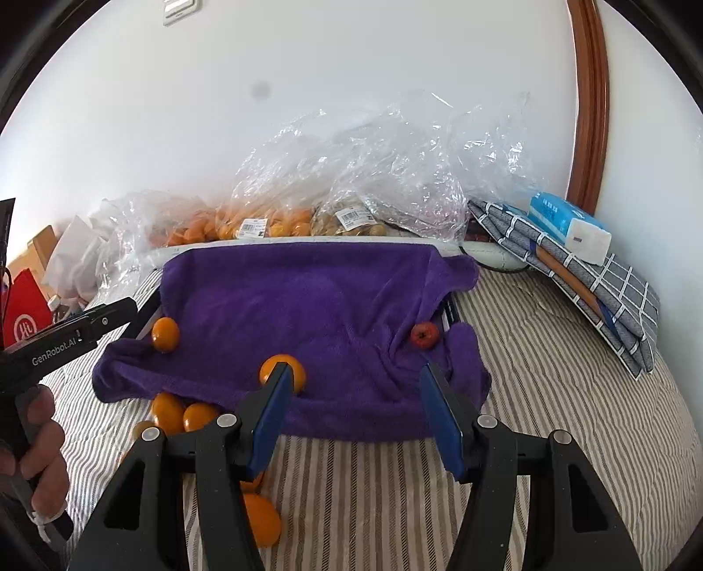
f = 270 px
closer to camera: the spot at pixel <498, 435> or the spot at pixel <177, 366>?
The spot at pixel <498, 435>.
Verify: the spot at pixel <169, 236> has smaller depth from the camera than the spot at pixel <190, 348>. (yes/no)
No.
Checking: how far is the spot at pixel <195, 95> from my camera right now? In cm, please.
About 32 cm.
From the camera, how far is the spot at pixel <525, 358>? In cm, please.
About 22 cm.
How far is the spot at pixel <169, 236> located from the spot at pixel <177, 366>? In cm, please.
About 25 cm.
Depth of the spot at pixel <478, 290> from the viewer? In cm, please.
About 30 cm.
